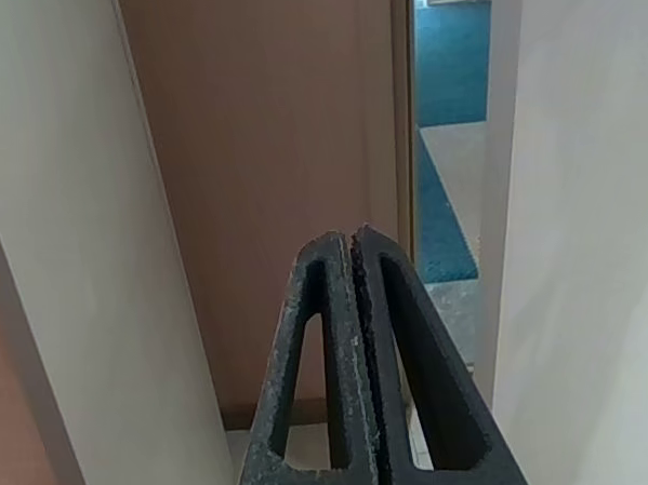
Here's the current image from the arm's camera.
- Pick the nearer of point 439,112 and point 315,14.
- Point 315,14.
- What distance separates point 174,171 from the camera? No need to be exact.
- 884 mm.
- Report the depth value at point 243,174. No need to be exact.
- 905 mm.
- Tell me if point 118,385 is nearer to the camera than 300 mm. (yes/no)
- No.
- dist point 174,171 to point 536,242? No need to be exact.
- 454 mm.
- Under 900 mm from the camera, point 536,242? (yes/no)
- Yes.
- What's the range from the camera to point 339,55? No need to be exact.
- 843 mm.
